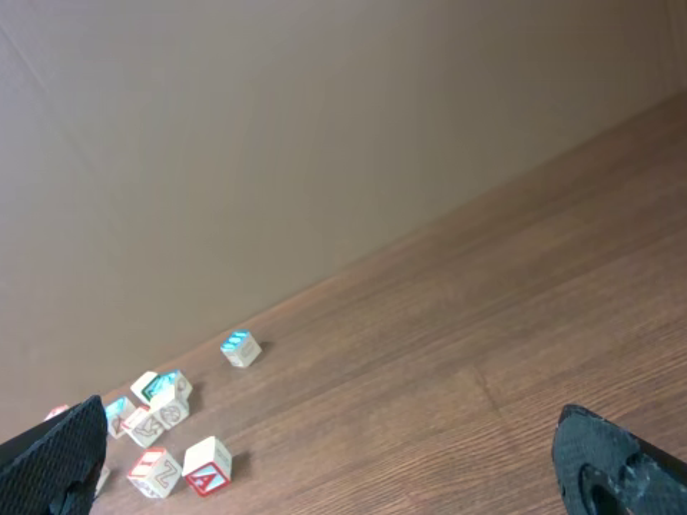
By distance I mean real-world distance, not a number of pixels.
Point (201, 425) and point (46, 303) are 0.311 m apart.
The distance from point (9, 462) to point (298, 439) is 0.348 m.
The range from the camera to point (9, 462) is 0.066 m.
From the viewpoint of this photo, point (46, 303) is 0.616 m away.
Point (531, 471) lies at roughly 0.273 m from the camera.
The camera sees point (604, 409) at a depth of 0.284 m.
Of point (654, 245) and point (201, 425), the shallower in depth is point (654, 245).
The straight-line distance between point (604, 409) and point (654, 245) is 0.175 m.
